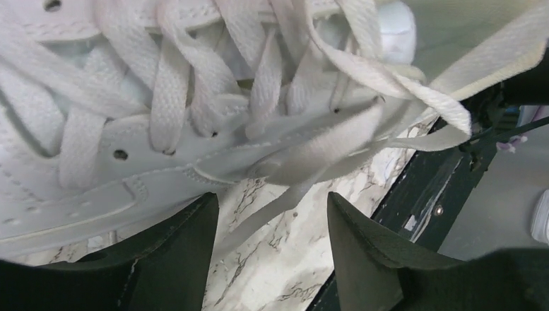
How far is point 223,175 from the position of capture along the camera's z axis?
0.112 meters

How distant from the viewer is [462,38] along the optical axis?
10.6 cm

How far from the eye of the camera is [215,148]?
0.322 ft

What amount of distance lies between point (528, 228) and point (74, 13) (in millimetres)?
680

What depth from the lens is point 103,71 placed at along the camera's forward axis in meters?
0.079

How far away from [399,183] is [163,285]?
25.1 centimetres

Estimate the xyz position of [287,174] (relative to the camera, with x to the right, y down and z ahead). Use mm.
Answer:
(5, 6, 105)

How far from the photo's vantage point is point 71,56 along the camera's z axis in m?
0.077

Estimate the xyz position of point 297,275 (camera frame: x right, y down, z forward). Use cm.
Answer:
(1.7, 9.0, 22.8)

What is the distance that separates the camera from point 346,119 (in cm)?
9.5

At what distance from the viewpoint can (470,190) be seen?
362 mm

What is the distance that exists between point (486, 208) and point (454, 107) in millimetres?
395

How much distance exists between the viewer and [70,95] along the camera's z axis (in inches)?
3.05

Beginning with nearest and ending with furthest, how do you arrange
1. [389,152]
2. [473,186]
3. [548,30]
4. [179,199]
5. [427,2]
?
[548,30], [427,2], [179,199], [389,152], [473,186]

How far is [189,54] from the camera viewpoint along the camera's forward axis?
0.077 meters

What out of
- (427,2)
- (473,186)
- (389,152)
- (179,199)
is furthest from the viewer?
(473,186)

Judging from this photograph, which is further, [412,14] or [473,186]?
[473,186]

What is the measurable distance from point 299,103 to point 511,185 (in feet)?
1.600

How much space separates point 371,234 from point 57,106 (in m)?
0.093

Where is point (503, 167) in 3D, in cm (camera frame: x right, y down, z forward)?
(31.7, 1.6, 40.7)

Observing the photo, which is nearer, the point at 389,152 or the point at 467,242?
the point at 389,152

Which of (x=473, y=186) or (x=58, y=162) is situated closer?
(x=58, y=162)

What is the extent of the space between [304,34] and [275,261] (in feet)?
0.564
